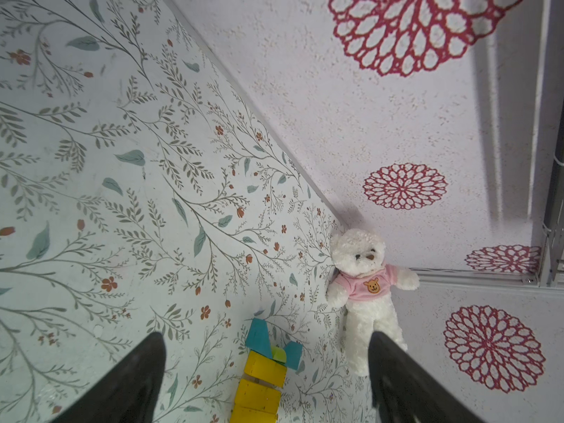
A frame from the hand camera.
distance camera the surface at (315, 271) 55.1 centimeters
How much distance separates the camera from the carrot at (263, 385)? 38.5 centimeters
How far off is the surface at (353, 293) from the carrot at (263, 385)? 29.3 centimeters
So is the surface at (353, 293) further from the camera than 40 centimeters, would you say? yes
